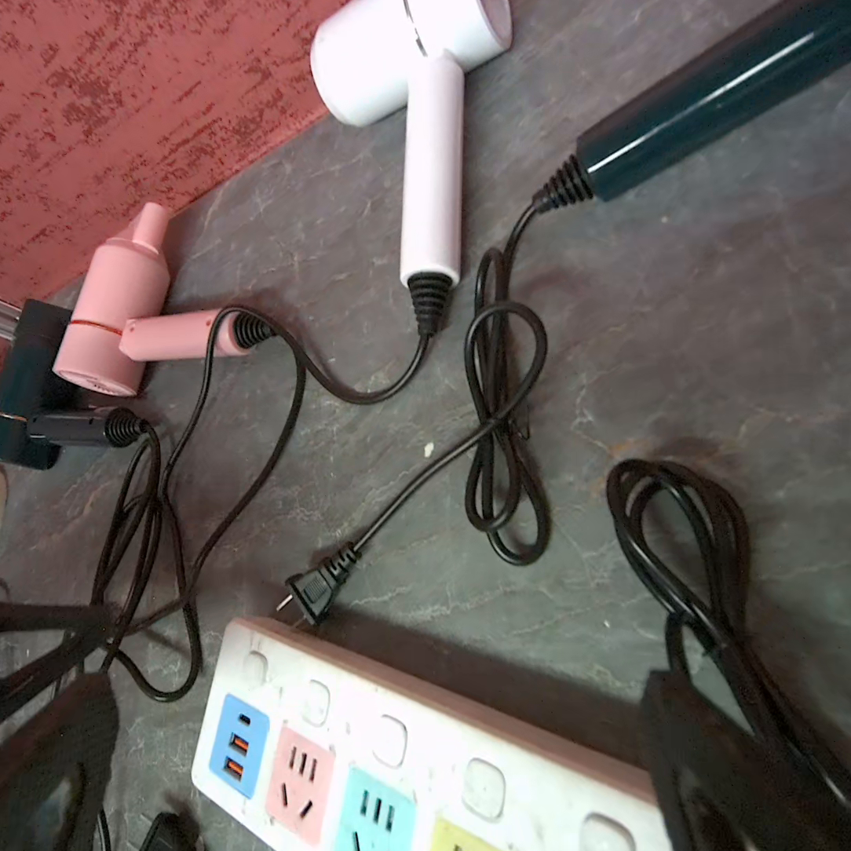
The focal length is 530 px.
Is the tool tip left of the corner white blow dryer @ (425,26)? (Y/N)
Answer:
Y
Determine if the end effector, advanced 26 inches along its pointing direction, would still be short of the corner white blow dryer @ (425,26). (Y/N)
Answer:
N
Could you work out how far sideways the hand must move to line up with the plug @ (315,585)?
Answer:
left 1.4 inches
How much up or down, in tool terms, separates the jaws' aim from the corner white blow dryer @ (425,26)?
Answer:
up 5.3 inches
